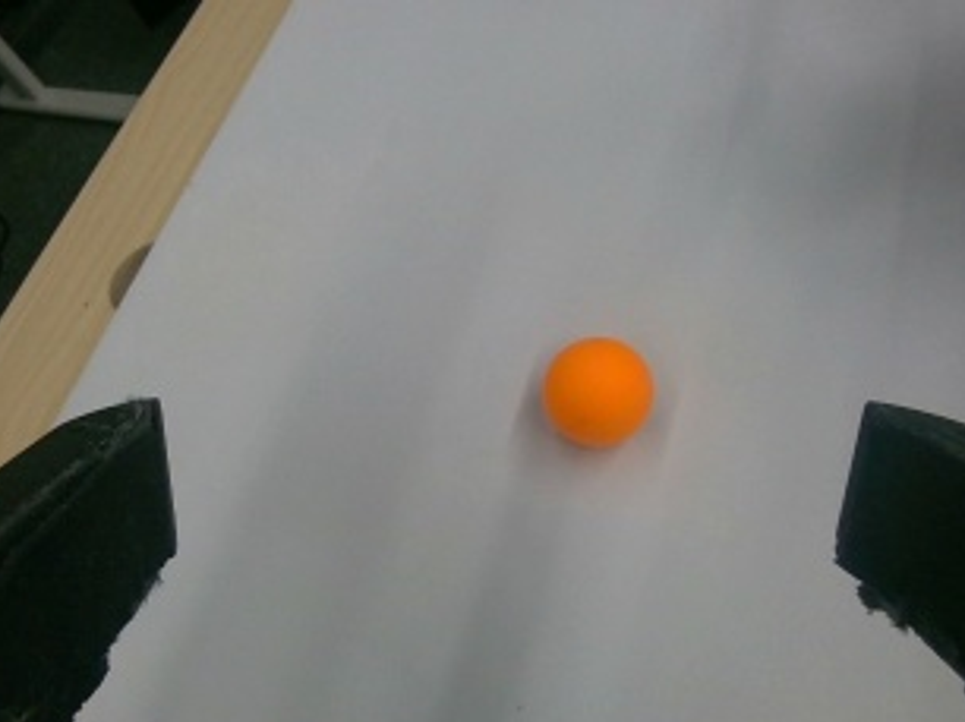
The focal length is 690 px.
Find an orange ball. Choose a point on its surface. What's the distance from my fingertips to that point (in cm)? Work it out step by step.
Where the fingertips would meet: pixel (503, 423), depth ≈ 11.4 cm
Orange ball: pixel (600, 379), depth ≈ 23.9 cm
Forward = object depth - fingertip depth = 23.9 - 11.4 = 12.5 cm
Right of the fingertips ≈ 4.5 cm
Down from the fingertips ≈ -0.7 cm
Straight-line distance = √(forward² + right² + down²) = √(12.5² + 4.5² + (-0.7)²) = 13.3 cm
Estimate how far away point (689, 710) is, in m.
0.224
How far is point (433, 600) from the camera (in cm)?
25.6
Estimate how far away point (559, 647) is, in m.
0.240
